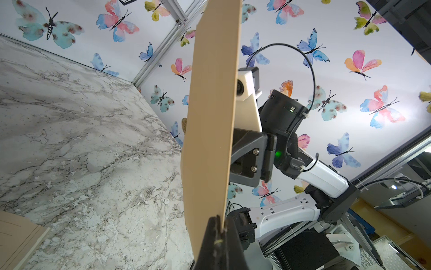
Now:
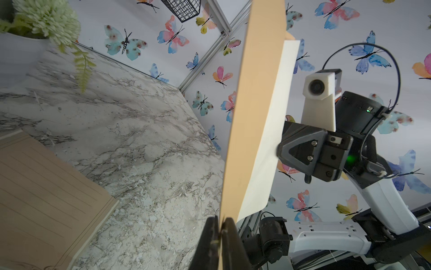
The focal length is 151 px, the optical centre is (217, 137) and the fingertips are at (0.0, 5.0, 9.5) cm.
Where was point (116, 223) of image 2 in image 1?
[46, 257]
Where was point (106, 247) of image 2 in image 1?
out of view
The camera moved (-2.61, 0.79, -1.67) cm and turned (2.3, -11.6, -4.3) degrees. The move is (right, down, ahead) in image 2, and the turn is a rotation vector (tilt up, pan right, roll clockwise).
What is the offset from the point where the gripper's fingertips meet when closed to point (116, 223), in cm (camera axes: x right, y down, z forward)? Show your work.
Same point in image 1: (46, 257)
Lens distortion: small
Corrected for the turn = (46, 257) rotated by (-2.3, 11.6, 4.3) degrees = (93, 234)
Parallax in x = 93 - 116 = -23 px
Pixels from centre = 93 - 217 = -124 px
Depth = (focal length * move right - pixels from centre * move ahead) / parallax = (151 * (-2.61) - (-124) * (-1.67)) / (-23) = (-394.11 - 207.08) / (-23) = -601.19 / (-23) = 26.1 cm
Right of the camera ≈ -17.5 cm
Down from the camera ≈ 13.8 cm
Offset = (right, down, depth) - fingertips = (-17.5, 13.8, 26.1) - (0.0, 5.0, 9.5) = (-17.5, 8.8, 16.6) cm
Would the fingertips close on that exact spot? no
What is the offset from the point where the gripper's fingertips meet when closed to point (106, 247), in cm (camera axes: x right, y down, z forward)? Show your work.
Same point in image 1: out of view, so can't triangulate
Estimated depth ≈ 24.1 cm
Right of the camera ≈ -17.9 cm
Down from the camera ≈ 16.4 cm
Offset = (right, down, depth) - fingertips = (-17.9, 16.4, 24.1) - (0.0, 5.0, 9.5) = (-17.9, 11.4, 14.6) cm
Would the fingertips close on that exact spot? no
